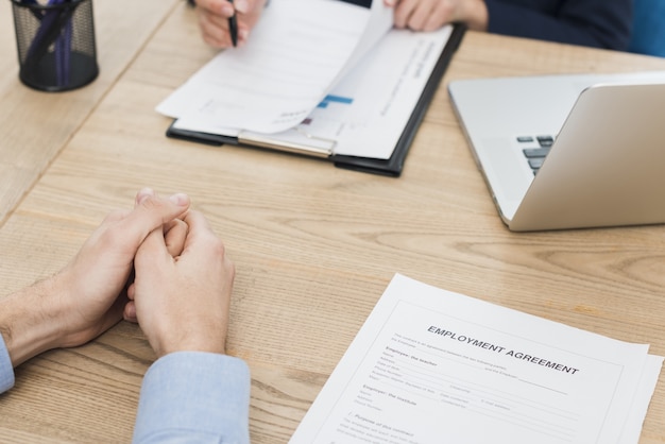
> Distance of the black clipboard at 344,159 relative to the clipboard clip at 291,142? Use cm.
5 cm.
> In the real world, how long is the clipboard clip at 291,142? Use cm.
9 cm.
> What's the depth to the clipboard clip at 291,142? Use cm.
126 cm.
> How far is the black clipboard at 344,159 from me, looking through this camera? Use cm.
125 cm.
